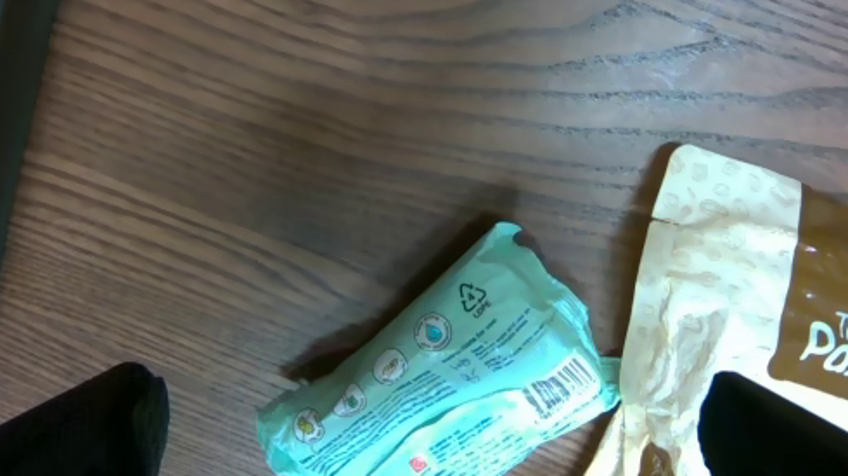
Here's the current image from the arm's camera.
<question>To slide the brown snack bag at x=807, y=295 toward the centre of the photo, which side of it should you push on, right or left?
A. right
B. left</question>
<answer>A. right</answer>
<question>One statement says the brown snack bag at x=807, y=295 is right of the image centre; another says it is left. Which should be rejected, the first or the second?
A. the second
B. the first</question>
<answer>A. the second</answer>
